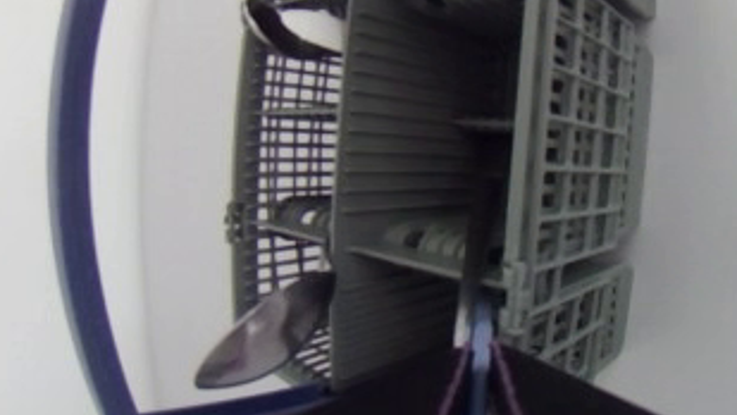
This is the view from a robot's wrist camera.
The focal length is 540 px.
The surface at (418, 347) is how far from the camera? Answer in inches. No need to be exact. The surface at (418, 347) sits about 9 in away.
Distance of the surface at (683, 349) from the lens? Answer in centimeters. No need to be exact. 21 cm, roughly.
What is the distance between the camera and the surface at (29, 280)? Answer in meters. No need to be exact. About 0.56 m.
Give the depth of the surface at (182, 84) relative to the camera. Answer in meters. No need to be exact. The depth is 0.56 m.
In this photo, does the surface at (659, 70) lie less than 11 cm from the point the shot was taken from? no
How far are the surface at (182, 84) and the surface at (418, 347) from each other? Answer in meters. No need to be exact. Roughly 0.45 m.
